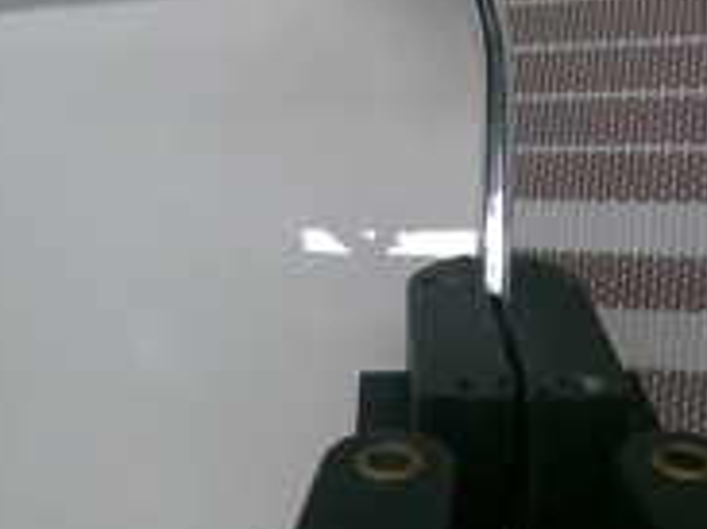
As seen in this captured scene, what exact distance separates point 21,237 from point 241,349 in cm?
5.5

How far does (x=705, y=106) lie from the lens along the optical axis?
16.8cm

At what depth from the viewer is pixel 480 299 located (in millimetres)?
90

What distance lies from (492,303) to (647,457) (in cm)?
2.7

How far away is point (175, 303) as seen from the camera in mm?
137

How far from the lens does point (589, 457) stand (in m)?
0.072

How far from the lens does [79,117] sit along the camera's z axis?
14.9 centimetres

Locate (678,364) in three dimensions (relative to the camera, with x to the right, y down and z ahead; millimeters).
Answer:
(61, 19, 153)

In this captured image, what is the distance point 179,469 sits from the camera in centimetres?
13.6

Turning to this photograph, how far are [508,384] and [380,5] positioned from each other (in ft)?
0.201

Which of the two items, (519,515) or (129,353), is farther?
(129,353)

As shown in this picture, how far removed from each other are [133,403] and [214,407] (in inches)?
0.73

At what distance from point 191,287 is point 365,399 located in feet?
0.194

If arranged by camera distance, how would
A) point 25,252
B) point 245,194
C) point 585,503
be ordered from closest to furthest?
point 585,503
point 245,194
point 25,252

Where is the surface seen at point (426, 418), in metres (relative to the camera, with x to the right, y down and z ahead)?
(0.007, 0.014, 0.074)

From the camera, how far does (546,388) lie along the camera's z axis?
7.3cm

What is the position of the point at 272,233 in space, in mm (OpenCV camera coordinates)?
(-12, -5, 126)

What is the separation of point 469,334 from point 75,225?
0.092m

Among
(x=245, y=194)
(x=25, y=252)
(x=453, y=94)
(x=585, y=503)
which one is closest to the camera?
(x=585, y=503)

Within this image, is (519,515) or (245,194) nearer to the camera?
(519,515)

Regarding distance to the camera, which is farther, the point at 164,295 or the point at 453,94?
the point at 164,295

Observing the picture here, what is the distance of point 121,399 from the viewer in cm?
14.4

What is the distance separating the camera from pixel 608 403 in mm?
71
